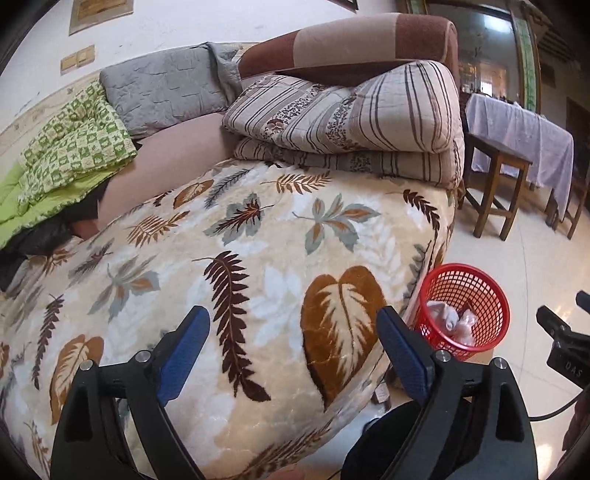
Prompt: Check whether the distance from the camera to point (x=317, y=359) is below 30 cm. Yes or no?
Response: Yes.

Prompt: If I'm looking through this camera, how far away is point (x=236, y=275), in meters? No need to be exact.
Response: I'd say 0.30 m.

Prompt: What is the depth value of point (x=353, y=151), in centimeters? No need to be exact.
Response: Estimated at 55 cm.

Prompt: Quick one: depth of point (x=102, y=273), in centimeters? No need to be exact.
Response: Close to 32 cm.

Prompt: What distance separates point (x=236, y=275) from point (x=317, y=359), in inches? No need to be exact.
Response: About 6 in.

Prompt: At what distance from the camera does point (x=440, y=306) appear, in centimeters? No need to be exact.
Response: I'd say 40 cm.

